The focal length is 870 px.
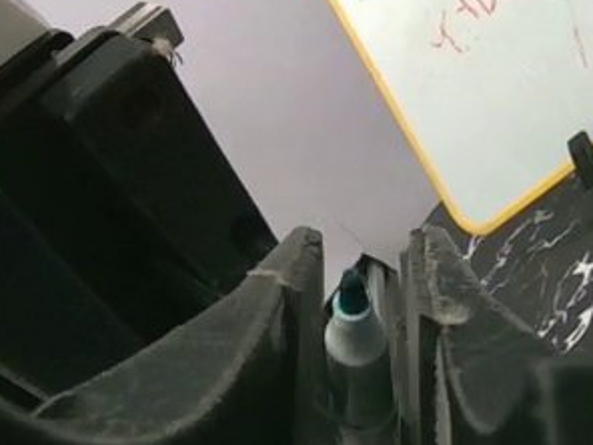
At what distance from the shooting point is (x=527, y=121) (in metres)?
0.495

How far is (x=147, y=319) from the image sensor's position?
179 mm

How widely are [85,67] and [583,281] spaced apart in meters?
0.355

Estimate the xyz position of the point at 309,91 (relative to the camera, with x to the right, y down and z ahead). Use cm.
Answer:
(1.2, -11.0, 72.5)

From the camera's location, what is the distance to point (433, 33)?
1.755ft

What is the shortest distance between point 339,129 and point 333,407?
24.49 inches

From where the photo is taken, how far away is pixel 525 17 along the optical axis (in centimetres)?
47.2

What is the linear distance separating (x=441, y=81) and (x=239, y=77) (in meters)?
0.229

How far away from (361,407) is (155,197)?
61 millimetres

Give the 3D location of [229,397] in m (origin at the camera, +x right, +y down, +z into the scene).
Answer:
(-0.005, 0.015, 0.077)

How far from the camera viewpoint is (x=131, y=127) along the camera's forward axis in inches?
6.30

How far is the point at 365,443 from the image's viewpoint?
5.15 inches

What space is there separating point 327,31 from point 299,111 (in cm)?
7.3

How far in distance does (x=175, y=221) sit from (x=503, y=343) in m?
0.089

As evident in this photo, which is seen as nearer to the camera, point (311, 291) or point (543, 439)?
point (543, 439)

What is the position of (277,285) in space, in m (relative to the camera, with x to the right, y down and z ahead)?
(-0.002, 0.008, 0.112)

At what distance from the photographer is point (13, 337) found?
152mm

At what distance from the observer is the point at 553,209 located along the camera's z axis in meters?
0.525

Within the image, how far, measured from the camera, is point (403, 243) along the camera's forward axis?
786 millimetres
